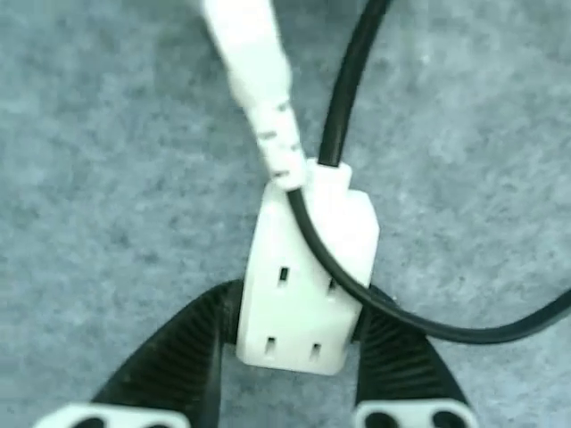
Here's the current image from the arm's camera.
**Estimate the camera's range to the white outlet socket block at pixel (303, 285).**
~10.7 cm

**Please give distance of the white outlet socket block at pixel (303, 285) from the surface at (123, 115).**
~7.5 cm

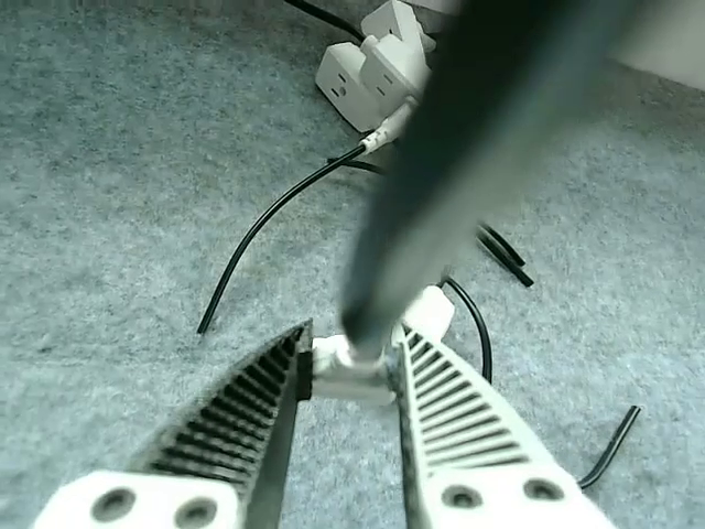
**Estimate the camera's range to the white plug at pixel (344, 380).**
~12.7 cm

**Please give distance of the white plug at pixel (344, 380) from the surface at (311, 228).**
~14.7 cm

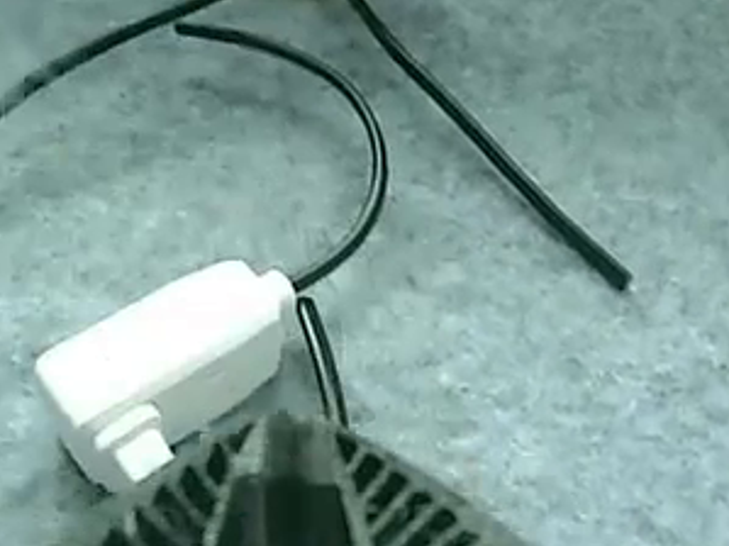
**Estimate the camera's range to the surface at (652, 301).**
~26.4 cm

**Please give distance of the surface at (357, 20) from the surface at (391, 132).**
~4.9 cm

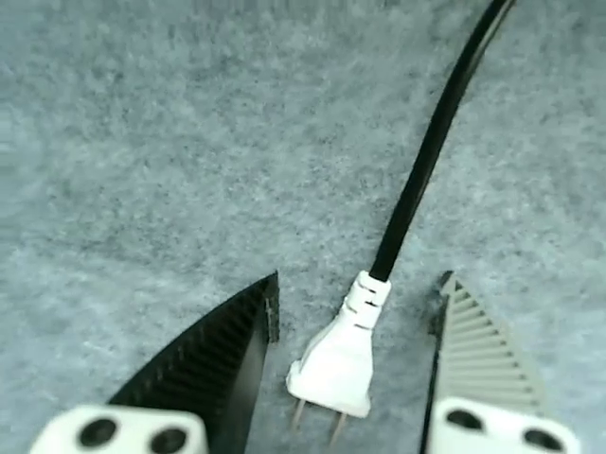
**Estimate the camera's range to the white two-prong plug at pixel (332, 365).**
~11.6 cm

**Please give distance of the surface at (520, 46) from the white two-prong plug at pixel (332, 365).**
~9.3 cm

